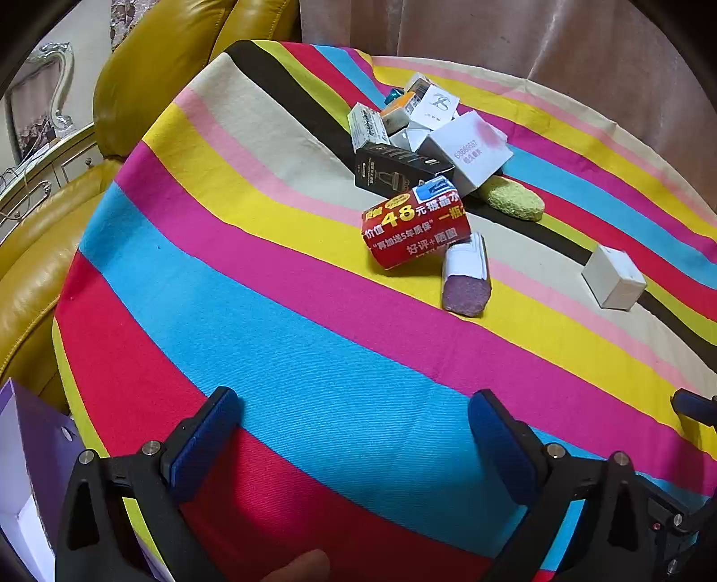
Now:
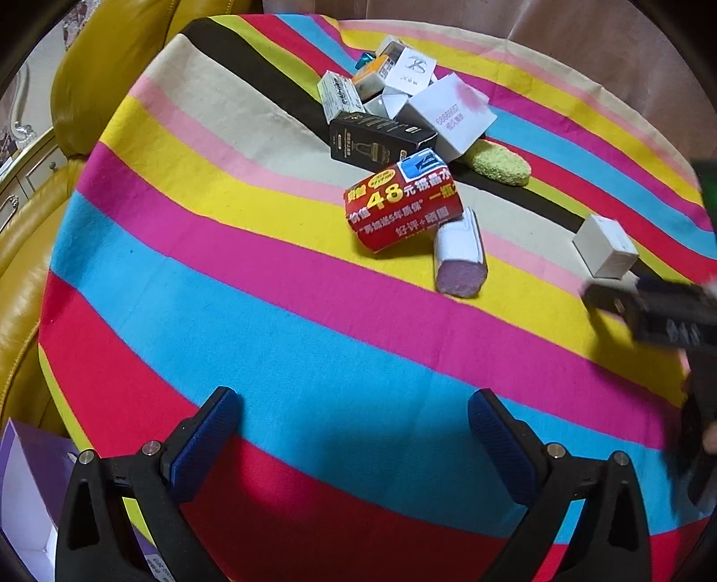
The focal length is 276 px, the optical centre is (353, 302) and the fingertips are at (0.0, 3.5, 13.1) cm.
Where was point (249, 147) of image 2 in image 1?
[280, 167]
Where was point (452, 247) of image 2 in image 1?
[458, 265]
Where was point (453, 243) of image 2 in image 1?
[459, 262]
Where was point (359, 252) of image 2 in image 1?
[372, 268]
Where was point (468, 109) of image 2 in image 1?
[486, 145]
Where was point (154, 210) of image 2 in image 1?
[185, 213]
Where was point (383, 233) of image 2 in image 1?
[395, 251]
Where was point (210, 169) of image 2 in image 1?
[242, 183]
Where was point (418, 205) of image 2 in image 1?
[428, 225]
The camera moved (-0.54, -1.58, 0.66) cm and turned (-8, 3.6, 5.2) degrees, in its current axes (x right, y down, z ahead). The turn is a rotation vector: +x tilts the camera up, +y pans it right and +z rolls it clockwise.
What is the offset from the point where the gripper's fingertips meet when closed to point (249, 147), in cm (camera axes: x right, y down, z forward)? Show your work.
In image 1: (280, 167)
Lens distortion: too large to triangulate
Depth ≈ 21.5 cm
Right of the camera ≈ -9.7 cm
Down from the camera ≈ -14.5 cm
From the fingertips = (right, down, depth) − fingertips = (-9.7, -14.5, 21.5) − (0.0, 3.5, 13.1) = (-9.7, -18.0, 8.4) cm
If I closed now, would that point be between the fingertips? no
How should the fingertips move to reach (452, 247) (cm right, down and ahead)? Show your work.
In image 1: (458, 265)
Lens distortion: small
With the camera's turn undone = (458, 265) rotated by (8, -3.6, -5.2) degrees = (436, 217)
Parallax in y = 217 − 247 = -30 px
Pixels from centre = 217 − 302 = -85 px
Depth = (focal length × move down − pixels from centre × move ahead) ÷ parallax = (276 × (-1.58) − (-85) × 0.66) ÷ (-30) = (-436.08 − (-56.1)) ÷ (-30) = -379.98 ÷ (-30) = 12.7 cm
Right of the camera ≈ 4.8 cm
Down from the camera ≈ -2.7 cm
From the fingertips = (right, down, depth) − fingertips = (4.8, -2.7, 12.7) − (0.0, 3.5, 13.1) = (4.8, -6.2, -0.4) cm
If I closed now, would that point be between the fingertips? no
